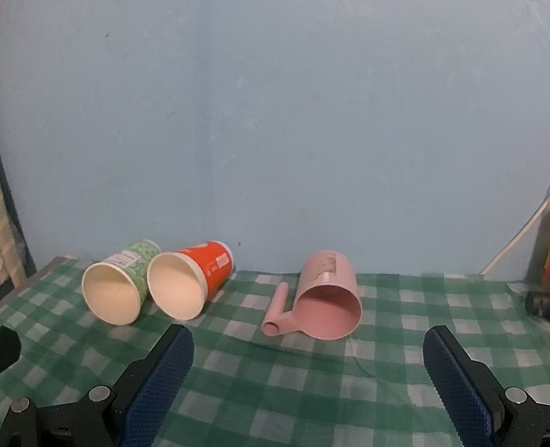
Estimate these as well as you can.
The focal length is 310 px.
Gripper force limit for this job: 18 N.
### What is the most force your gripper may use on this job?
18 N

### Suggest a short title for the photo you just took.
Three Cups Lying on Their Sides

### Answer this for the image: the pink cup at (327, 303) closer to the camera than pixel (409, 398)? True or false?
false

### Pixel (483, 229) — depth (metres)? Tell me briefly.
The photo places pixel (483, 229) at a depth of 0.394 metres.

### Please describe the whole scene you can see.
A green paper cup, an orange-red paper cup and a pink mug lie on their sides on a green and white checked cloth, with their open ends facing roughly towards the camera. A plain pale blue wall is behind them. Dark gripper fingers show at the bottom of the view, and parts of other objects are cut off at the edges.

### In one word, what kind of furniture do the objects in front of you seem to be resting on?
Table

